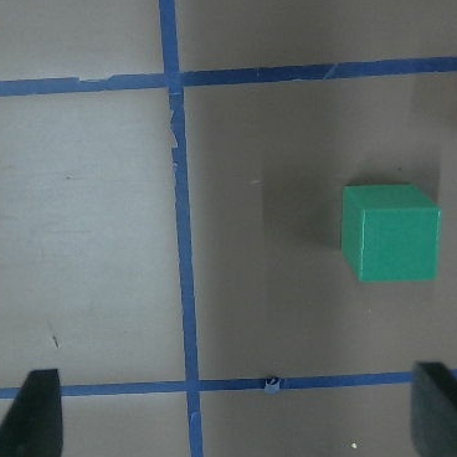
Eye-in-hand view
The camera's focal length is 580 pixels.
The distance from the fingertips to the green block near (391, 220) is 9.0 inches.
